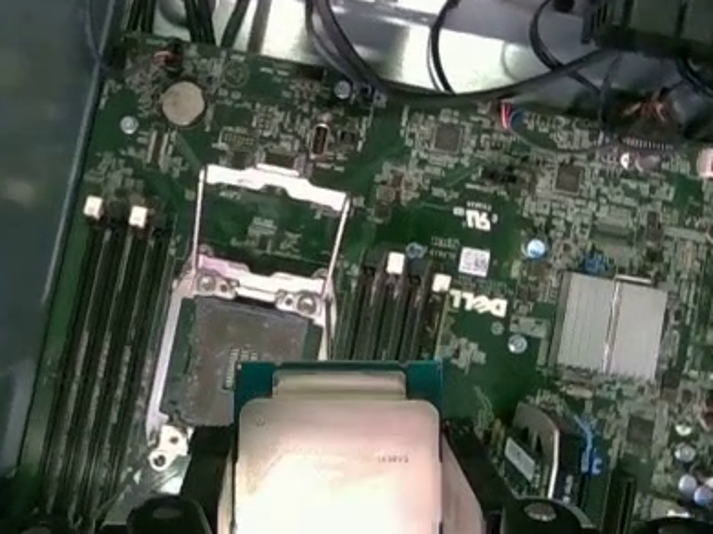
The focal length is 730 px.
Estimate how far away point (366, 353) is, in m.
0.324
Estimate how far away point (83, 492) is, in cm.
32.2
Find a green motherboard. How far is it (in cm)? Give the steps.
Position in the image: (489, 238)
Opposite edges: (61, 270), (708, 392)
Span in pixels = √((708 − 61)² + (392 − 270)²) = 658 px
Real span ≈ 29.9 cm
Distance from the camera = focal length × real span ÷ span in pixels = 730 × 29.9 ÷ 658 = 33.2 cm
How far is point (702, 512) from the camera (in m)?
0.320
